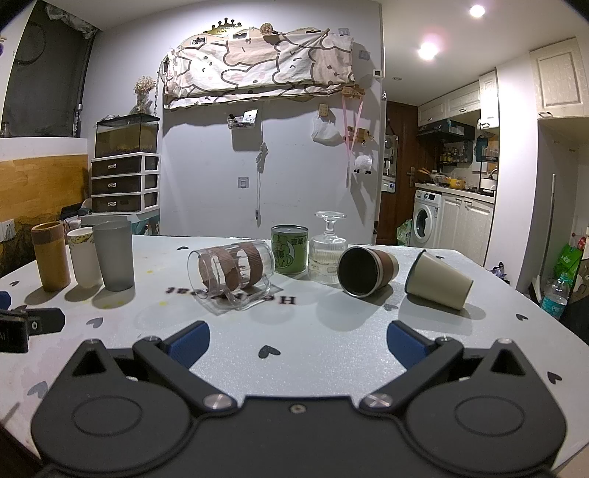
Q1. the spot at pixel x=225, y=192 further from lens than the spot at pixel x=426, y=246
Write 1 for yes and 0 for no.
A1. 0

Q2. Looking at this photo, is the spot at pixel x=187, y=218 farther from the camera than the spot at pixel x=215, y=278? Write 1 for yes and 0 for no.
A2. 1

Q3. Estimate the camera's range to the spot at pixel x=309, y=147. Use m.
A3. 1.19 metres

